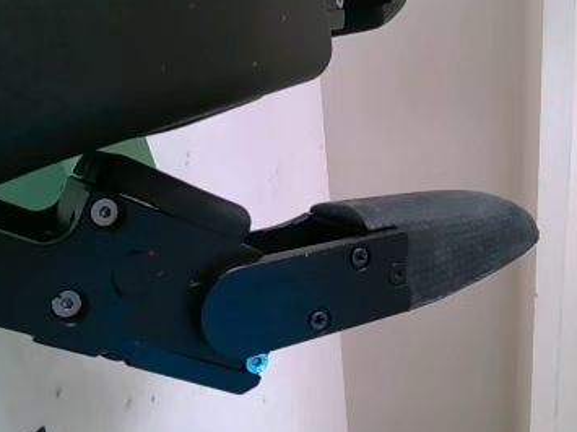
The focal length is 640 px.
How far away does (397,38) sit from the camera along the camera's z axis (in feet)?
1.903

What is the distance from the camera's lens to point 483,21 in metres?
0.567

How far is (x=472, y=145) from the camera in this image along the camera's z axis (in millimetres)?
602

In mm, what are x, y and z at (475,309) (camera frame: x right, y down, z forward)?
(190, 95, 652)

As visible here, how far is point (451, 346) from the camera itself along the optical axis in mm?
671

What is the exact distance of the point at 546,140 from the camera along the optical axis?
56.2 centimetres

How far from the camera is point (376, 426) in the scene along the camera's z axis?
2.353 feet

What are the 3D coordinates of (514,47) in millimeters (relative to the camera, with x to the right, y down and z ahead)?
(202, -150, 571)

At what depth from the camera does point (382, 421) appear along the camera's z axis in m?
0.715

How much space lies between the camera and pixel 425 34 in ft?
1.892

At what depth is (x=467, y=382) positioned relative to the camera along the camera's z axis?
68.3cm

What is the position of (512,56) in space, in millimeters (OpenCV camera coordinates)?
(201, -144, 573)
